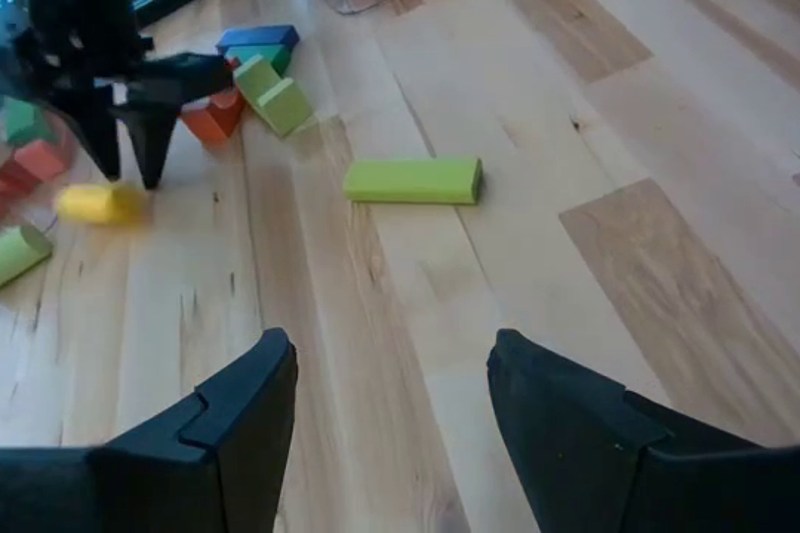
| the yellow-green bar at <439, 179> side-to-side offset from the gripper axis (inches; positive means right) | 1.5 |
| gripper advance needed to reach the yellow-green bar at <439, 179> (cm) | 16.1 |
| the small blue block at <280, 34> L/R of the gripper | left |
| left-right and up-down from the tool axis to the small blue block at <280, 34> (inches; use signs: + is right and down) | [-2.6, -4.1] |
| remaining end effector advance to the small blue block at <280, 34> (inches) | 13.0 |
